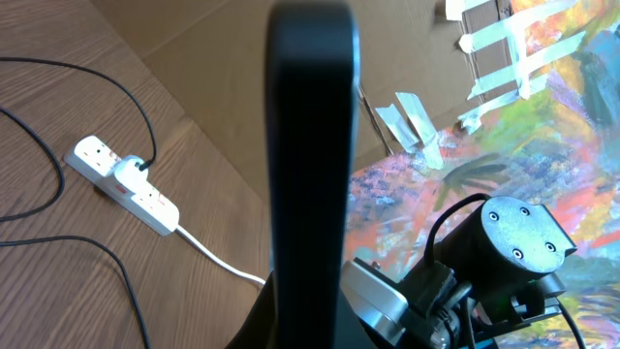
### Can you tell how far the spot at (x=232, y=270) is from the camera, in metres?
0.701

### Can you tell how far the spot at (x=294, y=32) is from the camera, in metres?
0.043

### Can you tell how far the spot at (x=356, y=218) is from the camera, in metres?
1.163

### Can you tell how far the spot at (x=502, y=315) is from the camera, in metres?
0.257

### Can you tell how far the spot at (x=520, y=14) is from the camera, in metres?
0.800

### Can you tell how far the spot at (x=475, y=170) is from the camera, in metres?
1.085

